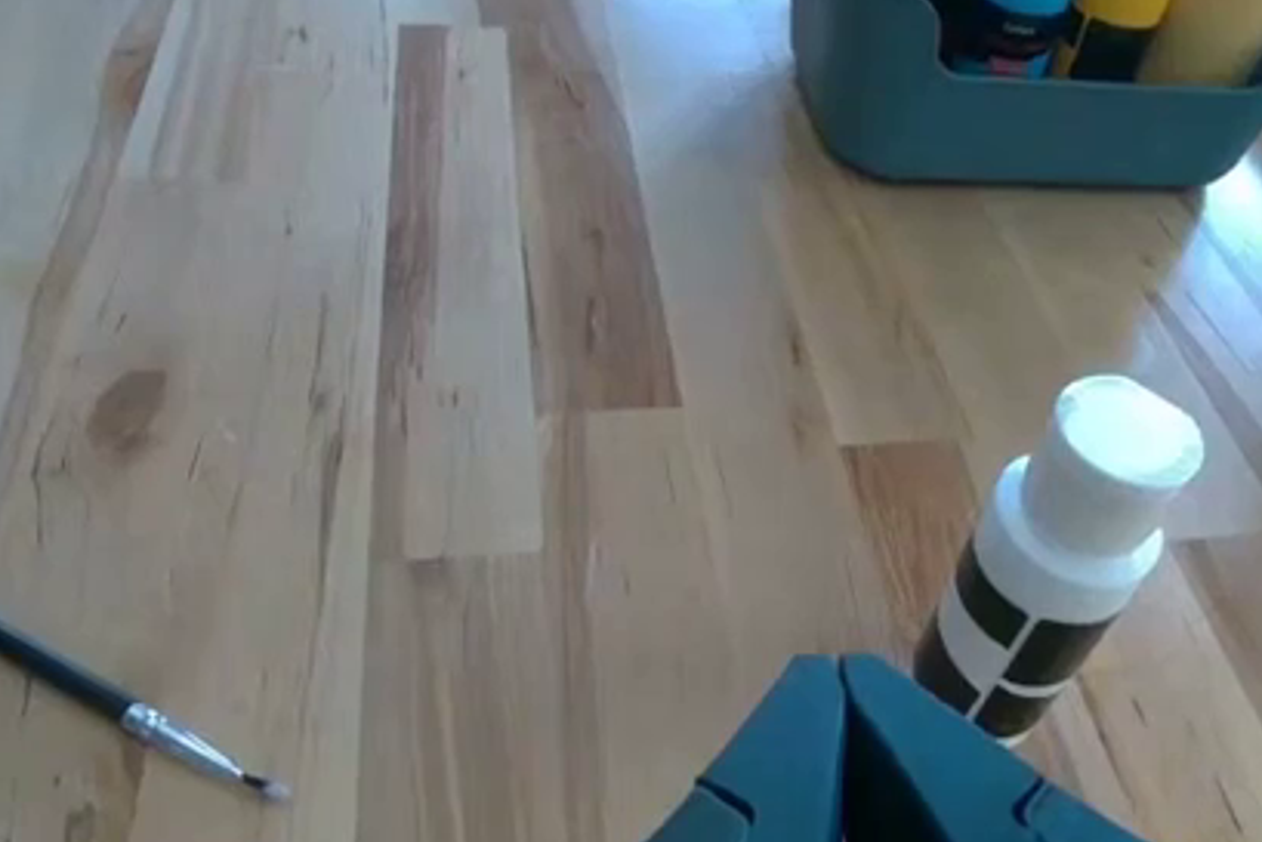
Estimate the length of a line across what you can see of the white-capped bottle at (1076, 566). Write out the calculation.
Actual size ≈ 3.2 cm
Endpoints: (988, 504), (1127, 601)
Size in the image = √((1127 − 988)² + (601 − 504)²) = 169 px
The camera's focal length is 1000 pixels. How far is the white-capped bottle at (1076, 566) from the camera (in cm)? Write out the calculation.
Distance from the camera = focal length × actual size / size in the image = 1000 × 3.2 / 169 = 18.9 cm
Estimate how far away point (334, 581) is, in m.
0.249
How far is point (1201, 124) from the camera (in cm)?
37.9
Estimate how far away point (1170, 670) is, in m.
0.266
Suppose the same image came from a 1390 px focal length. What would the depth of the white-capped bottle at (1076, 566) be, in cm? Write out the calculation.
Distance from the camera = focal length × actual size / size in the image = 1390 × 3.2 / 169 = 26.3 cm
